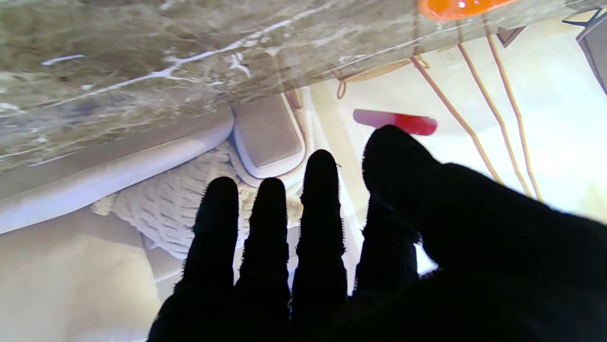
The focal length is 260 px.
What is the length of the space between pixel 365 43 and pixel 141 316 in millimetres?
447

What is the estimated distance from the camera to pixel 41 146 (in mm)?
321

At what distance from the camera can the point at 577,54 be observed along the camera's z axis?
516 mm

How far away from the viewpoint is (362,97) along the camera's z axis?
0.430 m

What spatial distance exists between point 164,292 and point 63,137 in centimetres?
23.4

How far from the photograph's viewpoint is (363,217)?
381 mm

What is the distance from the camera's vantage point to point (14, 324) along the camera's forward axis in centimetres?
32.1

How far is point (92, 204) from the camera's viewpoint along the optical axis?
37.5cm

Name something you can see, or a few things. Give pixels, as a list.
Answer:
- orange dish (460, 6)
- red candy (395, 122)

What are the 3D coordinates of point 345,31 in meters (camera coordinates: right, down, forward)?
(0.043, -0.144, 0.271)

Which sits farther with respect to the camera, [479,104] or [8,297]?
[479,104]

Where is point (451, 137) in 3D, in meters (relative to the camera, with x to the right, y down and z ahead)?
(0.243, -0.051, 0.427)

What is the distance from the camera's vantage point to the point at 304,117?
16.06 inches

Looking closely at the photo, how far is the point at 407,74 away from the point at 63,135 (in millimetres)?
505

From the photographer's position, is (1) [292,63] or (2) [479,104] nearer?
(1) [292,63]

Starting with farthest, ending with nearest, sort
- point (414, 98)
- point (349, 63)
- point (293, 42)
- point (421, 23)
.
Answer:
point (414, 98) → point (349, 63) → point (421, 23) → point (293, 42)

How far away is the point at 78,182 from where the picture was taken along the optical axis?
0.363m

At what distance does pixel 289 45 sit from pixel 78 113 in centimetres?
23.2
